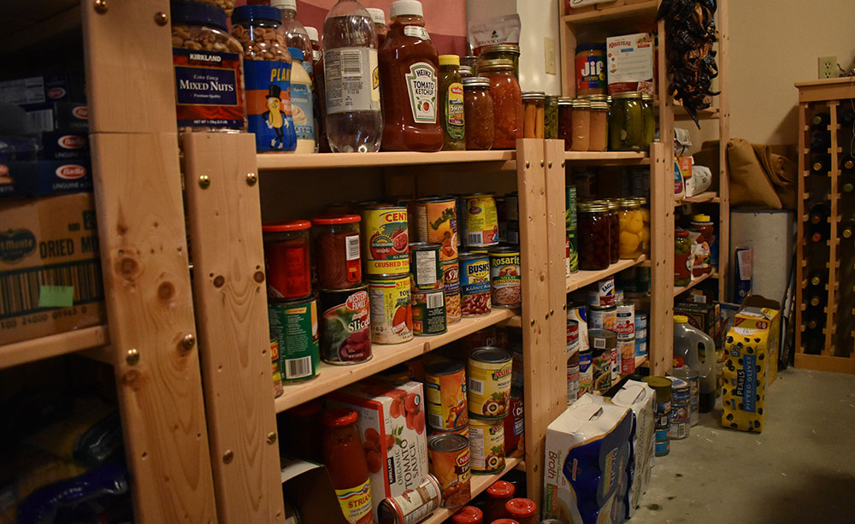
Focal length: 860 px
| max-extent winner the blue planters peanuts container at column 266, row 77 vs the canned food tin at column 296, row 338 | The blue planters peanuts container. |
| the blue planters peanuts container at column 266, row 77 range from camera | 1163 mm. |
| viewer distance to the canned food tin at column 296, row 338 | 1236 mm. |
